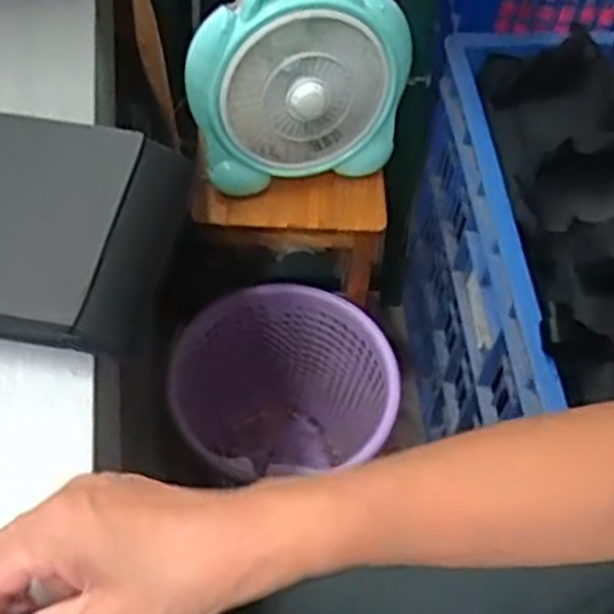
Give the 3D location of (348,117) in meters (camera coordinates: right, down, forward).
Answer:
(0.045, -0.206, 0.893)

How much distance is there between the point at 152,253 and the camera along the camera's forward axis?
0.596m

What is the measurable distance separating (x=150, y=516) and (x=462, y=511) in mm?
137

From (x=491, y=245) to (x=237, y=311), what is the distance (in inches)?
12.89

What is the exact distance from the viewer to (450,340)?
111.3cm

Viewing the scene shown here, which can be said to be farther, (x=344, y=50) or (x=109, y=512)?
(x=344, y=50)

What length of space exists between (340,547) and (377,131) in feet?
2.163

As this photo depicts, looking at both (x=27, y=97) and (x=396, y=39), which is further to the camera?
(x=396, y=39)

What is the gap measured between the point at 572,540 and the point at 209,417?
828 millimetres

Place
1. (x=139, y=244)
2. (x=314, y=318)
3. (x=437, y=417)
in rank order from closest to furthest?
(x=139, y=244) → (x=314, y=318) → (x=437, y=417)

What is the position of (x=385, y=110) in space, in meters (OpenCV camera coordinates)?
(0.087, -0.219, 0.921)

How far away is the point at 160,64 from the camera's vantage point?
0.763 meters

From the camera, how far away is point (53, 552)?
32.5 centimetres

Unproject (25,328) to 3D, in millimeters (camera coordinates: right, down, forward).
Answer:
(-159, 12, 457)

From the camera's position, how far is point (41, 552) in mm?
325

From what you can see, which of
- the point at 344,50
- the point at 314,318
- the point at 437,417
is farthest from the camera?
the point at 437,417

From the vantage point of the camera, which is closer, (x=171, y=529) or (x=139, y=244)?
(x=171, y=529)

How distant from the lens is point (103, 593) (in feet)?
1.070

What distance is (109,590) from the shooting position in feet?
1.068

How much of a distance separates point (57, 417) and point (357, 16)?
0.547m

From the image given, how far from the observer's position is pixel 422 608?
0.495 metres

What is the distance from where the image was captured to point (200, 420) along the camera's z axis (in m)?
1.171

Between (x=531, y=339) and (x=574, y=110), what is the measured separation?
29.7 centimetres
